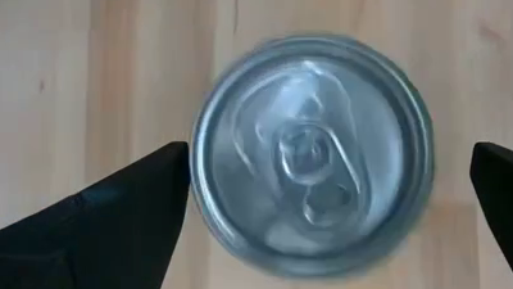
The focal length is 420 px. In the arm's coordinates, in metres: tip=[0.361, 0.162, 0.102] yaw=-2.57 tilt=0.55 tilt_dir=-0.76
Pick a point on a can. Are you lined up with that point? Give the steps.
Can: pixel (312, 140)
Spot straight below the gripper: (343, 163)
Gap right in the picture ≈ -0.007 m
Gap up in the picture ≈ 0.006 m
Picture right, in the arm's axes = (cos(yaw), sin(yaw)) = (cos(-2.57), sin(-2.57)) = (-0.841, -0.541)
Picture up, in the arm's axes = (-sin(yaw), cos(yaw)) = (0.541, -0.841)
Move = gap right × picture right + gap up × picture up = -0.007 × (-0.841, -0.541) + 0.006 × (0.541, -0.841) = (0.009, -0.001) m
New position = tip + move = (0.361, 0.162) + (0.009, -0.001) = (0.370, 0.161) m
Distance to move = √(0.009² + (-0.001)²) = 0.009 m
Lined up (within 0.02 m)? 0.009 < 0.02, so yes
